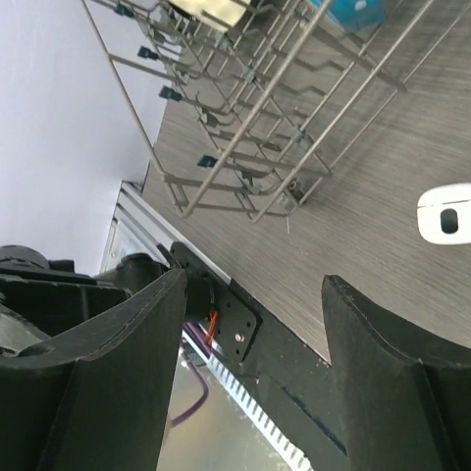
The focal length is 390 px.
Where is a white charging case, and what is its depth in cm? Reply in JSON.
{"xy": [455, 213], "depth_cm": 27.5}
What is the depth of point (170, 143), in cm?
58.9
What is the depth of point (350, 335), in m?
0.101
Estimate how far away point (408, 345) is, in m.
0.075
